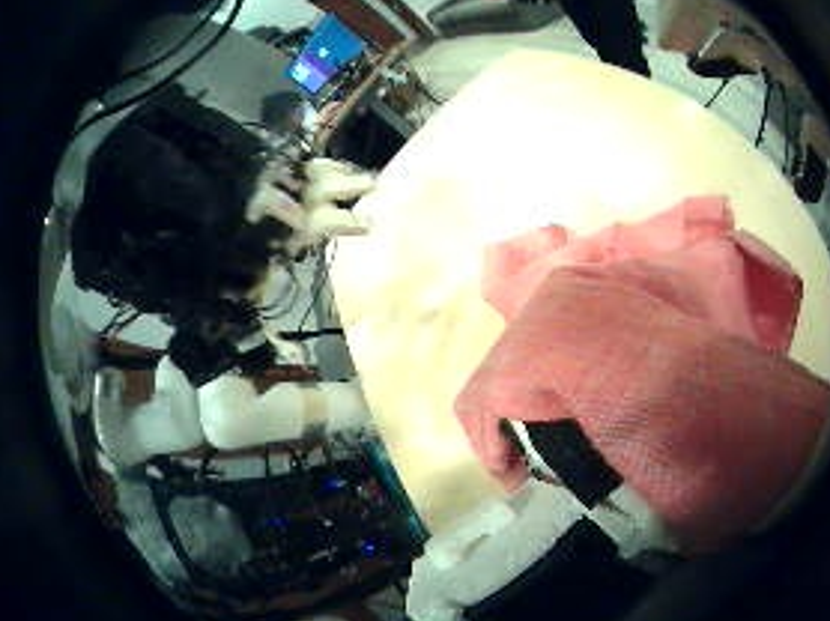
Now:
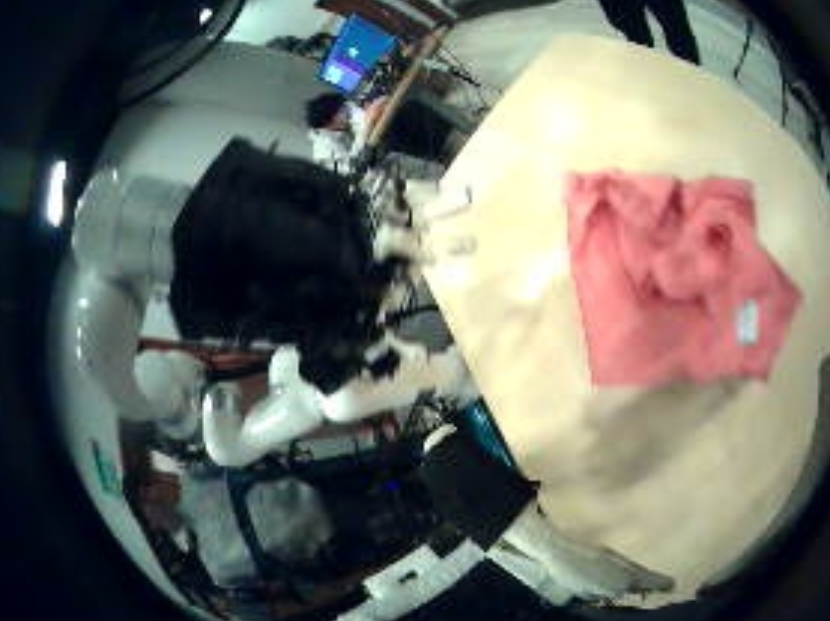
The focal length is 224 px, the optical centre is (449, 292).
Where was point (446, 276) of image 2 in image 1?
[352, 290]
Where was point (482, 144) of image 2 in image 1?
[407, 157]
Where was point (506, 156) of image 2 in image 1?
[425, 171]
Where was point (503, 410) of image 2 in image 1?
[397, 452]
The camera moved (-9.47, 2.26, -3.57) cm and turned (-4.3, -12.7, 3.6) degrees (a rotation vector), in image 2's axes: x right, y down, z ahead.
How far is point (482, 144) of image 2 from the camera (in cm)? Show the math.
Same point in image 1: (407, 157)
Lens distortion: too large to triangulate
Depth ≈ 48.8 cm
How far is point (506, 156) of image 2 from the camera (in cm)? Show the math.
Same point in image 1: (425, 171)
Lens distortion: too large to triangulate
Depth ≈ 43.1 cm
